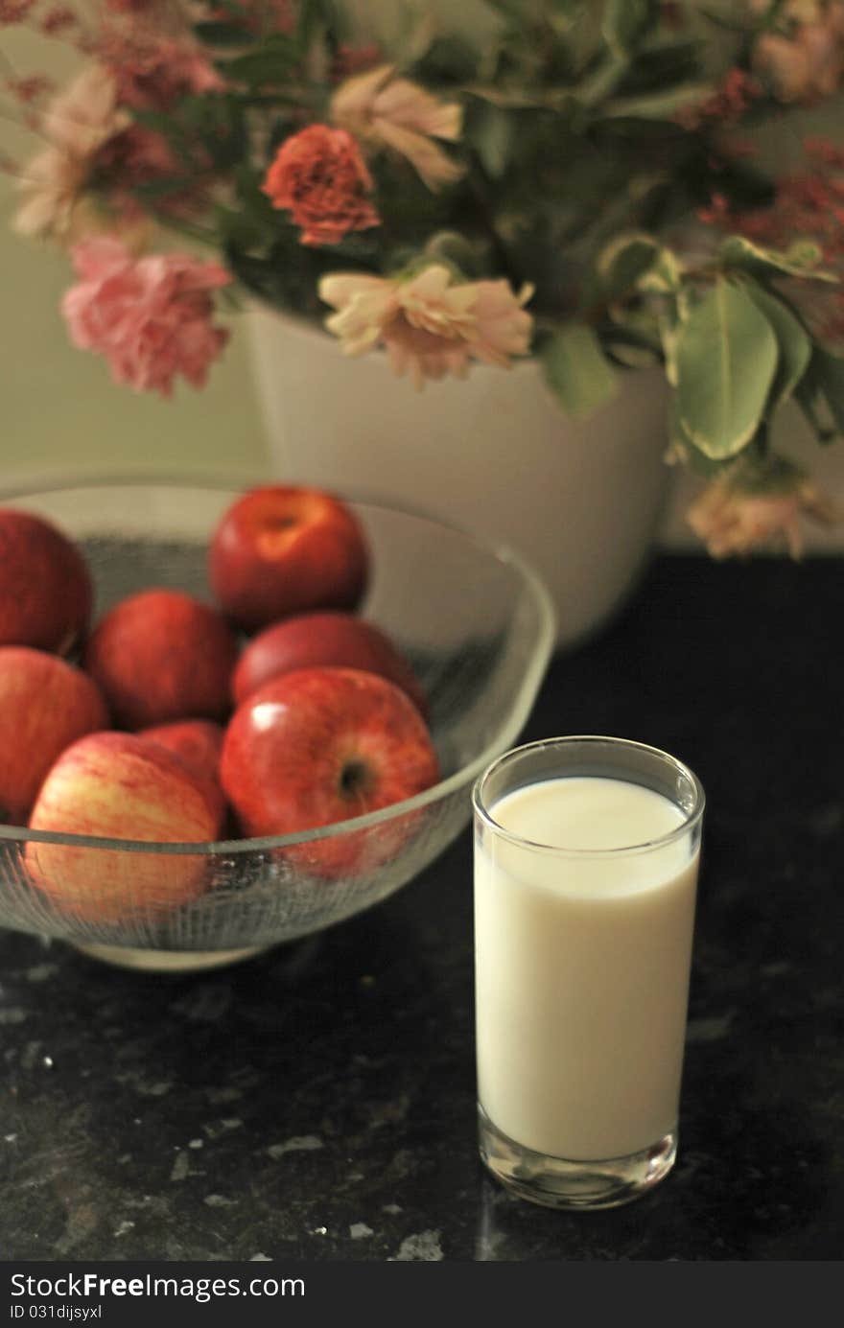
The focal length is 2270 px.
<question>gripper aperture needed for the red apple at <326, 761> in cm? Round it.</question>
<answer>Measured across, the red apple at <326, 761> comes to 7 cm.</answer>
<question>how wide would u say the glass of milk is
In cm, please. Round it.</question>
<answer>Side to side, the width of the glass of milk is about 6 cm.</answer>
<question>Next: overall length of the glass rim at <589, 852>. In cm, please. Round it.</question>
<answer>Measured along its longest side, the glass rim at <589, 852> is about 7 cm.</answer>
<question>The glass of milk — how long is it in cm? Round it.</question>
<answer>The maximum extent of the glass of milk is roughly 14 cm.</answer>
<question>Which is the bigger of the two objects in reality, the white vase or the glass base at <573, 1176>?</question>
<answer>Between the glass base at <573, 1176> and the white vase, the bigger item is the white vase.</answer>
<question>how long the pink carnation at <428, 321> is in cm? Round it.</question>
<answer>The physical length of the pink carnation at <428, 321> comes to roughly 7 cm.</answer>
